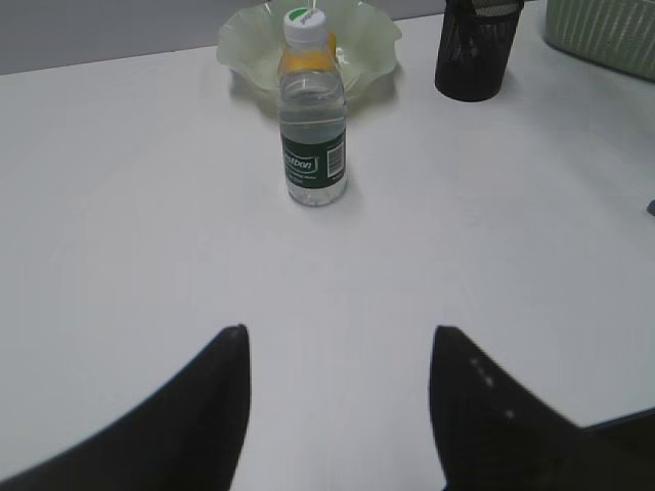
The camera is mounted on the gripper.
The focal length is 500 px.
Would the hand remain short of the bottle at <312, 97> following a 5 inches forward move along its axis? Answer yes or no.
yes
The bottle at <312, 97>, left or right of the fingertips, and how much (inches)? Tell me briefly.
Best guess: 0.6 inches to the left.
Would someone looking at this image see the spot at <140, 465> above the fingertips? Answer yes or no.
No.
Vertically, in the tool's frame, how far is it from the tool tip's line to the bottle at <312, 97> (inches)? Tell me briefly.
1.0 inches up in the tool frame.
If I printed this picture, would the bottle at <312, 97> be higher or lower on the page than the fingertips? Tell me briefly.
The bottle at <312, 97> is higher in the picture.
